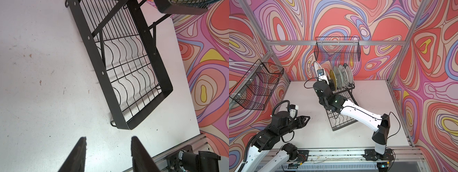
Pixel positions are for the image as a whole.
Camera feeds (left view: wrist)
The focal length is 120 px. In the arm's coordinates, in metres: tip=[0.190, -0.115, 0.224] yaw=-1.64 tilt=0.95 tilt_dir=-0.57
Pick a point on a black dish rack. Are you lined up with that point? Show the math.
Black dish rack: pixel (130, 69)
Spot straight below the gripper: (55, 129)
Gap right in the picture ≈ 0.236 m
Gap up in the picture ≈ 0.184 m
Picture right, in the arm's axes = (cos(yaw), sin(yaw)) = (cos(-1.64), sin(-1.64)) = (-0.069, -0.998)
Picture up, in the arm's axes = (-sin(yaw), cos(yaw)) = (0.998, -0.069)
Move = gap right * picture right + gap up * picture up = 0.236 * (-0.069, -0.998) + 0.184 * (0.998, -0.069) = (0.167, -0.248) m
Goal = tip + move = (0.190, -0.115) + (0.167, -0.248) = (0.357, -0.363) m
Length of the move = sqrt(0.167^2 + (-0.248)^2) = 0.299 m
Lined up (within 0.02 m)? 0.299 >= 0.02, so no
